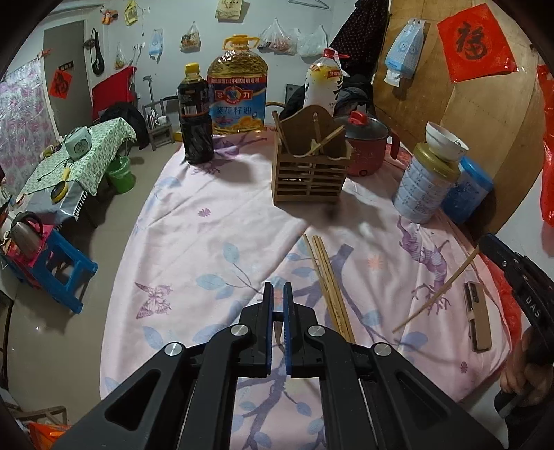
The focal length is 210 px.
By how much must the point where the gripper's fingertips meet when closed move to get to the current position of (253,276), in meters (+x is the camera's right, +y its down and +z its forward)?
(-0.039, 0.031, 0.207)

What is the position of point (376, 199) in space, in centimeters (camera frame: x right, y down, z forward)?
(24.9, -9.2, 49.4)

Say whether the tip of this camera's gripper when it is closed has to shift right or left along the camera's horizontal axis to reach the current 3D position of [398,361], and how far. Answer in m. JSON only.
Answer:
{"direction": "right", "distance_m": 0.042}

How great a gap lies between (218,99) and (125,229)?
1.27 m

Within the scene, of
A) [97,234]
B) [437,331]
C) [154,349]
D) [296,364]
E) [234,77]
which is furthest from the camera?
[97,234]

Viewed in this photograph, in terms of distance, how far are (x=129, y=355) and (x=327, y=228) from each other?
1.381ft

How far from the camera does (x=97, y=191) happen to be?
4.605 ft

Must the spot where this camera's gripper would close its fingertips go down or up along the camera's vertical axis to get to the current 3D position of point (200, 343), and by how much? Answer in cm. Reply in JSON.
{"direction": "down", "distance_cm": 11.7}

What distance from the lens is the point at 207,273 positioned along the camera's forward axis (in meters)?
0.33

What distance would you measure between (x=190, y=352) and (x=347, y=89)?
120.9cm

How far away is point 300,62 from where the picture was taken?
5.996ft

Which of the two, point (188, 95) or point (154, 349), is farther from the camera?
point (188, 95)

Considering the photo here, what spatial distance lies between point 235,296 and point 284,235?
0.15m

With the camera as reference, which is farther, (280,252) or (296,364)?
(280,252)

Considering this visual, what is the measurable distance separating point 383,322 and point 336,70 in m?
0.61

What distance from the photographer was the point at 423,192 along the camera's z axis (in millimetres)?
402

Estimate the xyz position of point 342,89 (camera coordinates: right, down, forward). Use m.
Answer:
(0.338, -0.767, 0.890)

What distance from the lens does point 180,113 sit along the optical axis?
1.353 ft

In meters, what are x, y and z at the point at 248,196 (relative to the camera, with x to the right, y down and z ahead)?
(-0.065, -0.084, 0.453)

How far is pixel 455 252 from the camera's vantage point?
39.9cm

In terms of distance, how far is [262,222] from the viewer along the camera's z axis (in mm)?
411

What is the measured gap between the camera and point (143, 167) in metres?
1.71

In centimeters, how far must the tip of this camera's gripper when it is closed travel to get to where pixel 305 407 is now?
21.6

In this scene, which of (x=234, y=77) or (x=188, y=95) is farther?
(x=234, y=77)

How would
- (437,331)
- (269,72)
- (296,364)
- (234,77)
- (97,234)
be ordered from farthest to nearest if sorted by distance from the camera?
(269,72) → (97,234) → (234,77) → (437,331) → (296,364)

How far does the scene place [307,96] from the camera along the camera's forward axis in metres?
0.52

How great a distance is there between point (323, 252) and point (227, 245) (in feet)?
0.57
